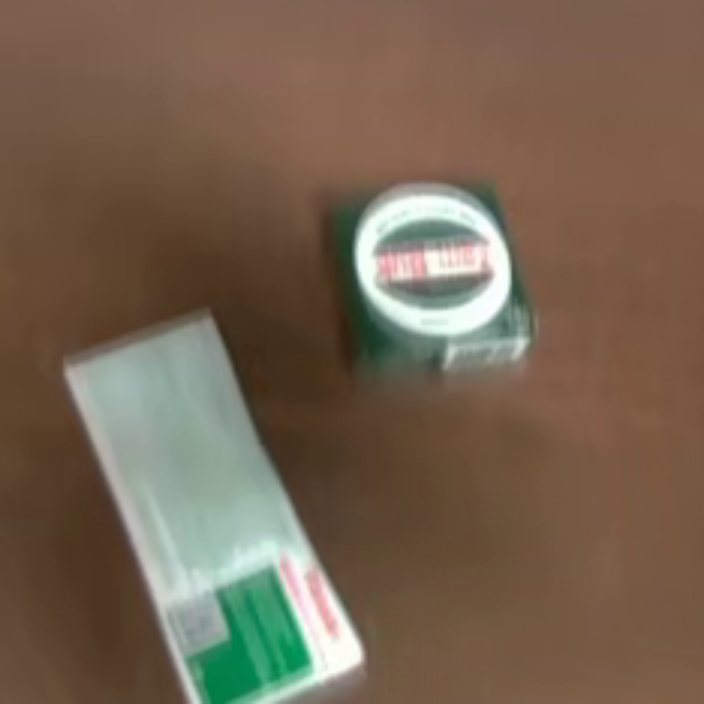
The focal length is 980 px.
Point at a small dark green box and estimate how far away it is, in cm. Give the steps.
Location: (419, 239)
Opposite edges: (415, 186), (449, 372)
Span in pixels = √((449 - 415)² + (372 - 186)²) = 189 px
Real span ≈ 6.8 cm
Distance from the camera = focal length × real span / span in pixels = 980 × 6.8 / 189 = 35.3 cm
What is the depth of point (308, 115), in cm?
38.6
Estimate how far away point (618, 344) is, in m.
0.373
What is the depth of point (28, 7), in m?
0.383
